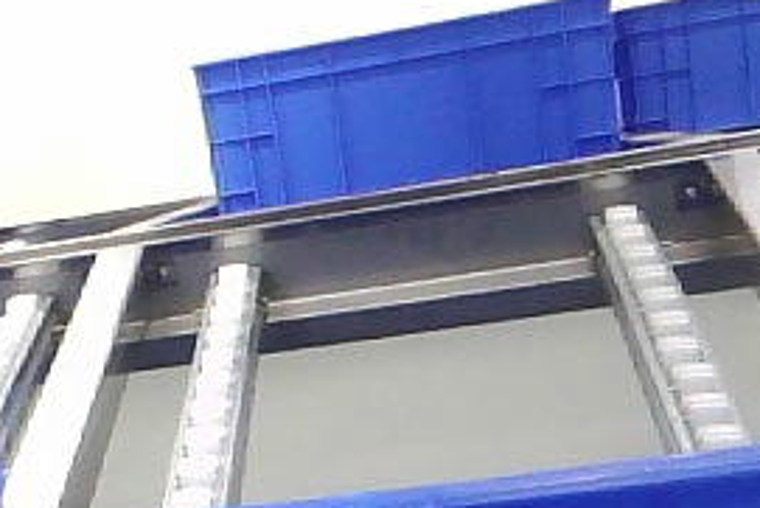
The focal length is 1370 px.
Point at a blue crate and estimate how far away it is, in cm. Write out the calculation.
Pixel: (483, 94)
Endpoints: (211, 142), (611, 71)
Size in the image = sqrt((611 - 211)^2 + (142 - 71)^2) = 406 px
True size ≈ 38.7 cm
Depth = focal length * true size / size in the image = 1370 * 38.7 / 406 = 130.6 cm
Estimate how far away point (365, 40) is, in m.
1.311
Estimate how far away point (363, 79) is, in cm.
132.5
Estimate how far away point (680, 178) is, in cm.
102.2
